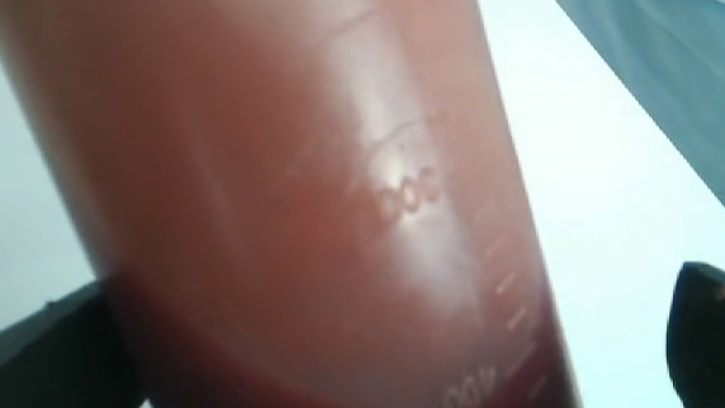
Determine whether the bottle at (292, 166) is positioned to the right of the gripper in the frame. Answer: nope
For the gripper to line up with the bottle at (292, 166), what vertical move in the gripper frame is needed, in cm? Answer: 4.5 up
